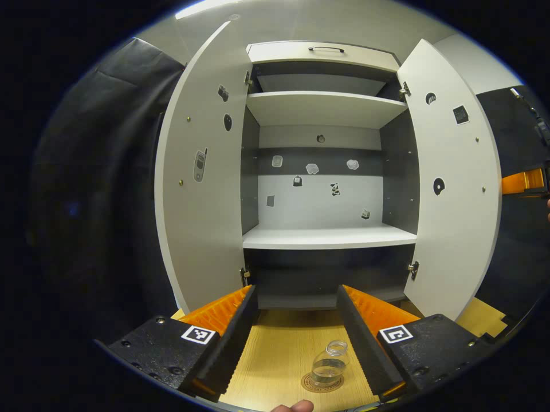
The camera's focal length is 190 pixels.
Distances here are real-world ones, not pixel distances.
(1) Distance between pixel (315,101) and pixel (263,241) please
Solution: It's about 47.0 centimeters.
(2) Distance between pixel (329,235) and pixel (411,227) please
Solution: It's about 25.2 centimeters.
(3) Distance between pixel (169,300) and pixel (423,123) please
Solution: It's about 123.2 centimeters.
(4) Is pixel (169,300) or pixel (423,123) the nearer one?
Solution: The closer one is pixel (423,123).
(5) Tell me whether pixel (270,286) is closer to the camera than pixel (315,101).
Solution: No
